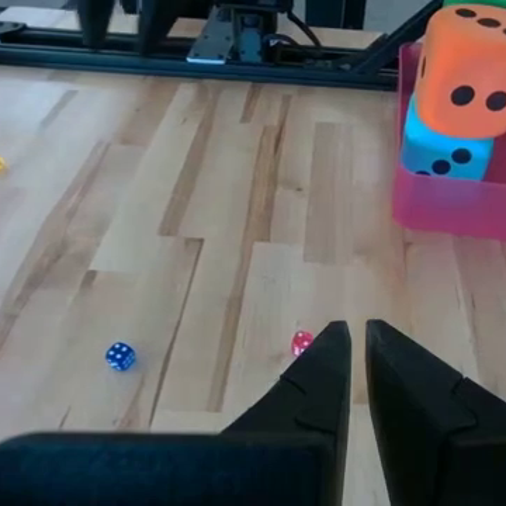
Sweeping upward from the bottom border of the picture, would the orange die at x=479, y=58 be reached before the teal die at x=436, y=155?
[1] no
[2] yes
1
Would a gripper entering from the left border of the photo reach the teal die at x=436, y=155 sooner than one entering from the right border?
[1] no
[2] yes
1
